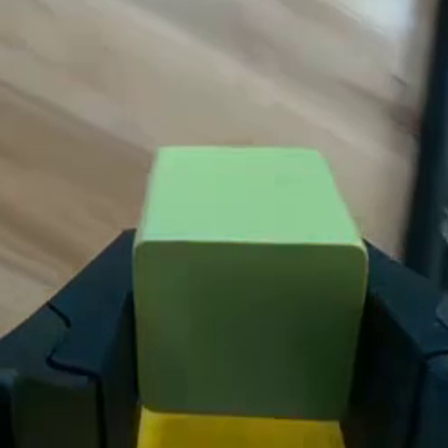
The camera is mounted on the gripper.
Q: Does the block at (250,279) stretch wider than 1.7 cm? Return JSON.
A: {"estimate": true}
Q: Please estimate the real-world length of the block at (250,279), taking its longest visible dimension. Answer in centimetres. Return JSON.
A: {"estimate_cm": 4.2}
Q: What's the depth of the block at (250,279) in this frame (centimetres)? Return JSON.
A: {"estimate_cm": 7.7}
